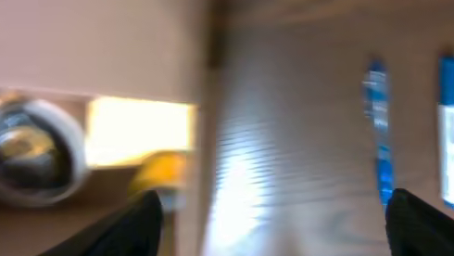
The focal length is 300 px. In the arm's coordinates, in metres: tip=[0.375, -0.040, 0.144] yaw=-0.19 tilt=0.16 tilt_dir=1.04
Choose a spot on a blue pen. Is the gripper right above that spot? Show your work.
Blue pen: pixel (377, 80)
Spot straight below the gripper: (263, 93)
Offset right in the image ≈ 0.093 m
Offset up in the image ≈ 0.010 m
Image right, in the arm's axes = (cos(yaw), sin(yaw)) = (cos(-0.19), sin(-0.19)) = (0.982, -0.189)
Image up, in the arm's axes = (-sin(yaw), cos(yaw)) = (0.189, 0.982)
Move = offset right × image right + offset up × image up = 0.093 × (0.982, -0.189) + 0.010 × (0.189, 0.982) = (0.093, -0.008) m
Target = tip + move = (0.375, -0.040) + (0.093, -0.008) = (0.468, -0.048) m
Distance to move = √(0.093² + (-0.008)²) = 0.093 m
Lined up (within 0.02 m)? 0.093 ≥ 0.02, so no
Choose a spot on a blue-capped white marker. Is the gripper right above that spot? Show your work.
Blue-capped white marker: pixel (451, 108)
Spot straight below the gripper: (263, 93)
Offset right in the image ≈ 0.152 m
Offset up in the image ≈ -0.012 m
Image right, in the arm's axes = (cos(yaw), sin(yaw)) = (cos(-0.19), sin(-0.19)) = (0.982, -0.189)
Image up, in the arm's axes = (-sin(yaw), cos(yaw)) = (0.189, 0.982)
Move = offset right × image right + offset up × image up = 0.152 × (0.982, -0.189) + (-0.012) × (0.189, 0.982) = (0.147, -0.041) m
Target = tip + move = (0.375, -0.040) + (0.147, -0.041) = (0.522, -0.081) m
Distance to move = √(0.147² + (-0.041)²) = 0.153 m
Lined up (within 0.02 m)? 0.153 ≥ 0.02, so no
